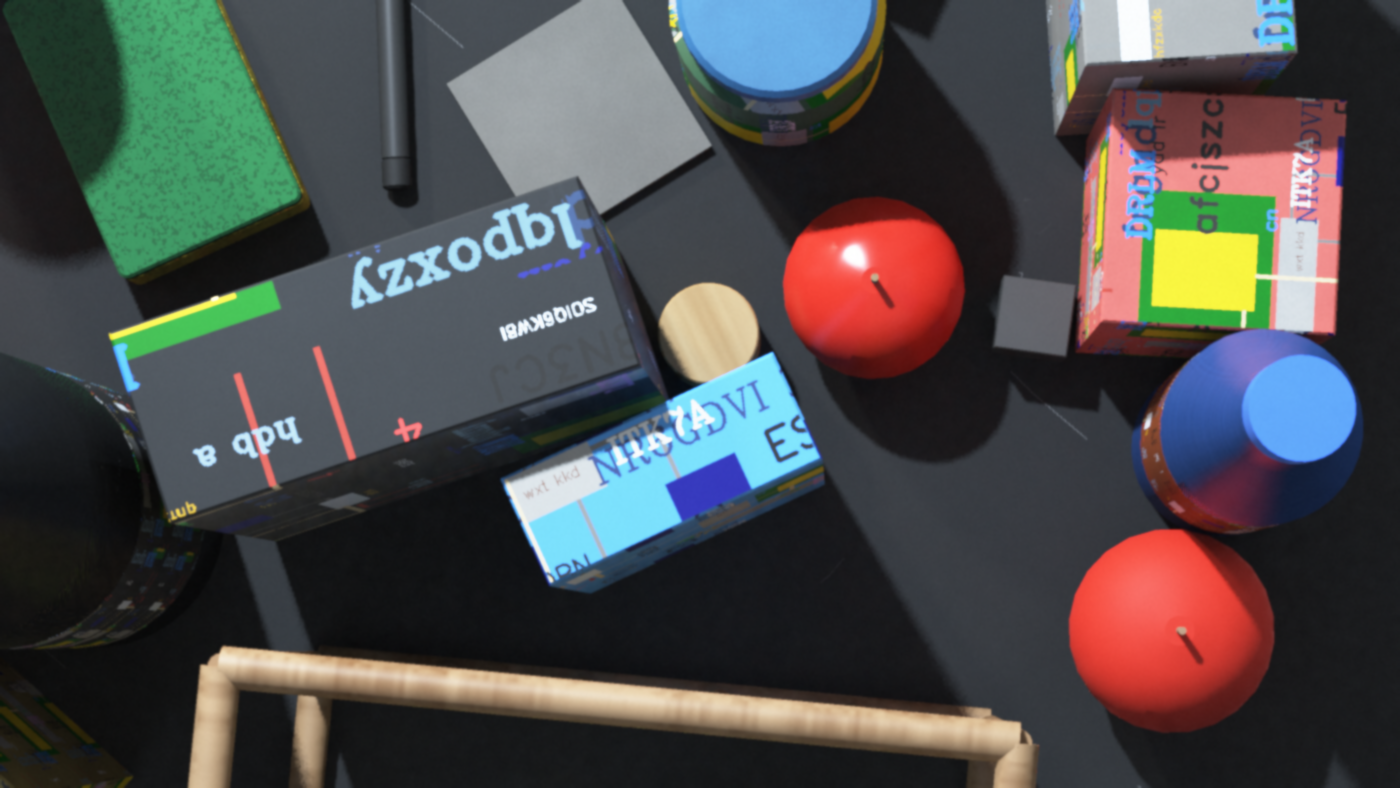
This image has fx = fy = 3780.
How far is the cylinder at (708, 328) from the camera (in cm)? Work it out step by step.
Real size ≈ 3.4 cm
Endpoints: (661, 351), (752, 309)
Apparent size = √((752 - 661)² + (351 - 309)²) = 100 px
Depth = focal length · real size / apparent size = 3780 · 3.4 / 100 = 128.5 cm
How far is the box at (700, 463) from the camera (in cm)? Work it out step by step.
Real size ≈ 8.8 cm
Endpoints: (530, 543), (802, 416)
Apparent size = √((802 - 530)² + (543 - 416)²) = 300 px
Depth = focal length · real size / apparent size = 3780 · 8.8 / 300 = 110.9 cm
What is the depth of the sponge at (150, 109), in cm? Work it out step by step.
Real size ≈ 7.0 cm
Endpoints: (63, 148), (249, 65)
Apparent size = √((249 - 63)² + (148 - 65)²) = 204 px
Depth = focal length · real size / apparent size = 3780 · 7.0 / 204 = 129.7 cm
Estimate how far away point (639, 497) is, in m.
1.11
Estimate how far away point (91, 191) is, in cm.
128.7
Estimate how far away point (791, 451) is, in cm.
111.2
